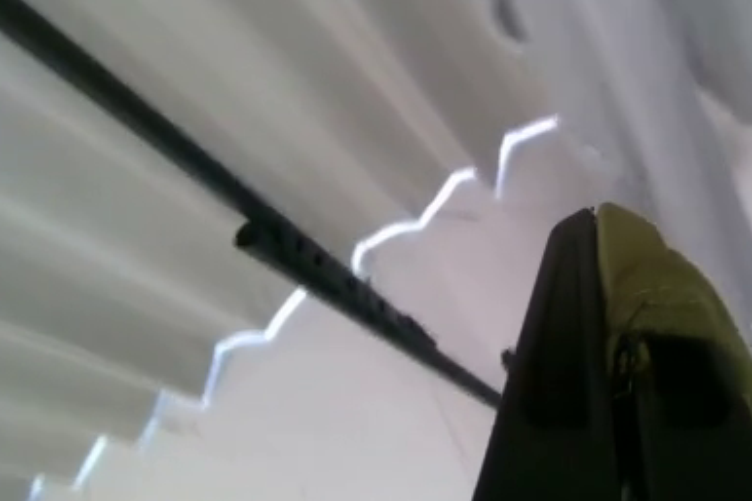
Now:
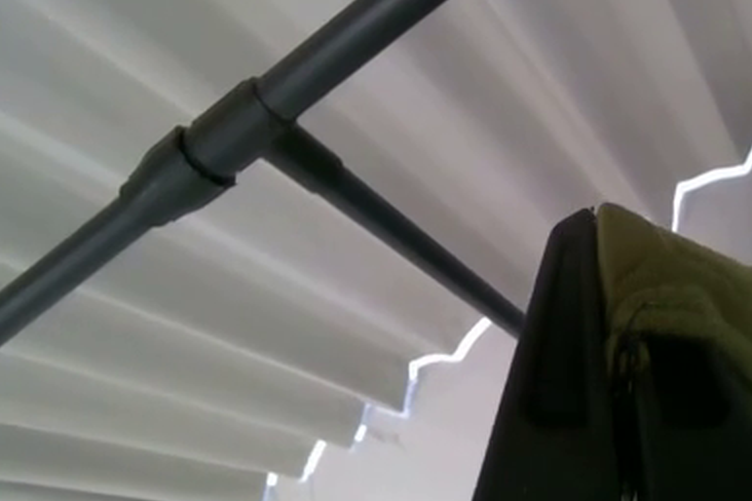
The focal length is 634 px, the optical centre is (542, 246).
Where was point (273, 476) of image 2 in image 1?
[39, 481]
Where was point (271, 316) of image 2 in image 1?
[8, 272]
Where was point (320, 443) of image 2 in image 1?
[101, 440]
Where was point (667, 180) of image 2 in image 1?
[492, 132]
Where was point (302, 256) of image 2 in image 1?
[43, 194]
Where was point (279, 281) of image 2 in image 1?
[14, 226]
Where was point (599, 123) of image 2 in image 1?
[405, 56]
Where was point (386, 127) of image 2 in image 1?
[138, 33]
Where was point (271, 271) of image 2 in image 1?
[0, 212]
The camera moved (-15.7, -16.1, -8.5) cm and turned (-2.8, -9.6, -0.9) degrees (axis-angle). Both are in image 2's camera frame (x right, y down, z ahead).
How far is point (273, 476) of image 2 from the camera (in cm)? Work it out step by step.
Match in image 1: (39, 481)
Lens distortion: too large to triangulate
Depth by eye ≈ 164.8 cm
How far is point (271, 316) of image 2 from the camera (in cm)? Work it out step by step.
Match in image 1: (8, 272)
Lens distortion: too large to triangulate
Depth by eye ≈ 123.8 cm
